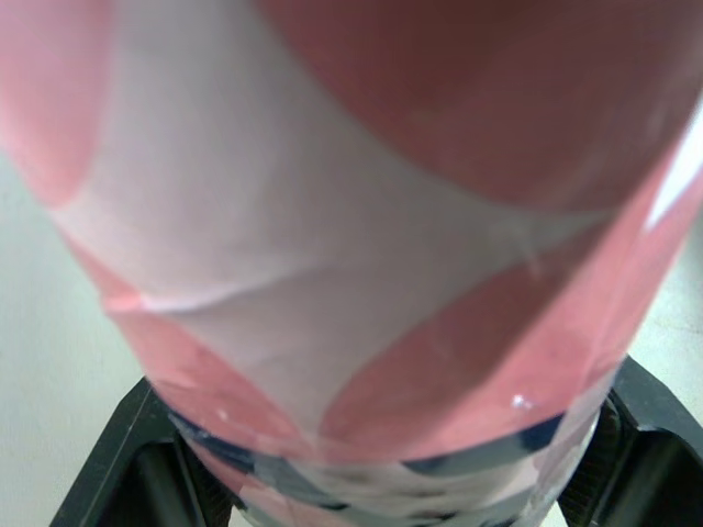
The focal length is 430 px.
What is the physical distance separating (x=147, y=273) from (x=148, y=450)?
0.025 m

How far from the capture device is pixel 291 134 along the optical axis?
4.9 centimetres

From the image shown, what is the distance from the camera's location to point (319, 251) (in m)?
0.060

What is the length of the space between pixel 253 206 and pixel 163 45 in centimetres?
1.9

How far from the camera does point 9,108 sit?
0.199 ft

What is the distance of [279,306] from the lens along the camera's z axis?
6.3 cm

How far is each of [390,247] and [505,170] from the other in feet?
0.062

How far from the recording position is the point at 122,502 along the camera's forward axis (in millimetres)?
58

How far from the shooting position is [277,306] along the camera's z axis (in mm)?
63

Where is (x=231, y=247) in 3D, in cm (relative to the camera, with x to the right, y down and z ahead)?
(-1.5, -0.2, 5.5)

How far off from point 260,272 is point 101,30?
0.108 ft

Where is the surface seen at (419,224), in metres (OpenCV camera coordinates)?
(0.009, -0.005, 0.060)

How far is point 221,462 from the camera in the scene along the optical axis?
0.211 ft

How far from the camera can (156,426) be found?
6.4cm

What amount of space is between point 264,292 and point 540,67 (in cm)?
4.3

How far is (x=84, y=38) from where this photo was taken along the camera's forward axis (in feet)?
0.159

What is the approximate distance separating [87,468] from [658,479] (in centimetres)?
8.0

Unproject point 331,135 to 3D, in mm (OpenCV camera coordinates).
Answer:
(-3, -15, 51)

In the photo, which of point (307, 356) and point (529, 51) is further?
point (307, 356)
